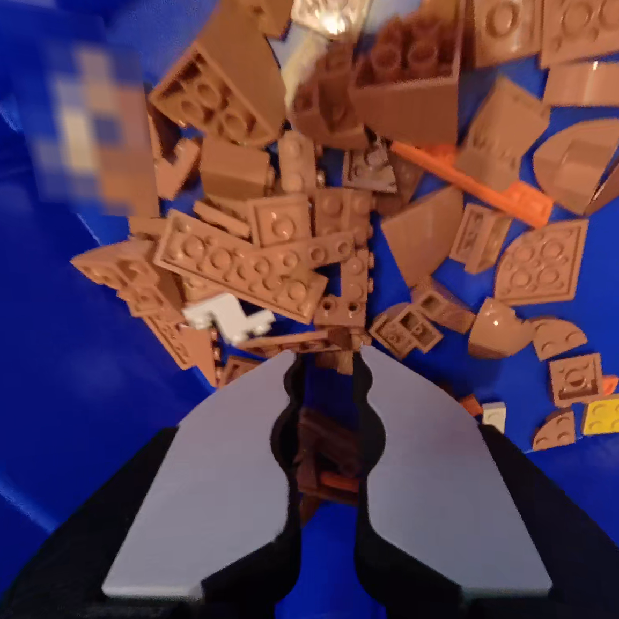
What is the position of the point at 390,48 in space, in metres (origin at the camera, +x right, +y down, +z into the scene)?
(0.018, -0.056, 0.108)

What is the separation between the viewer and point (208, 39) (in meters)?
0.106

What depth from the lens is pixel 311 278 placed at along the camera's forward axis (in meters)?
0.136

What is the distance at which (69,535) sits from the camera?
6.8cm

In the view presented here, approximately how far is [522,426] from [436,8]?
13.5cm

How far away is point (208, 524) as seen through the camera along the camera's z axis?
68 millimetres

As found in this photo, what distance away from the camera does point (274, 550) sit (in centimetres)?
6.4

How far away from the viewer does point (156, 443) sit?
0.289 feet

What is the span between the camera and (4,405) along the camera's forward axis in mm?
100

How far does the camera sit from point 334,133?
117mm

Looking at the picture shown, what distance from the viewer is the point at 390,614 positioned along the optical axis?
132mm

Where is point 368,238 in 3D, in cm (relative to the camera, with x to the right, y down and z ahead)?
(1.8, -1.9, 13.2)

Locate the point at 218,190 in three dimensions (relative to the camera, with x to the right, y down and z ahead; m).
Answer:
(-0.024, -0.030, 0.127)
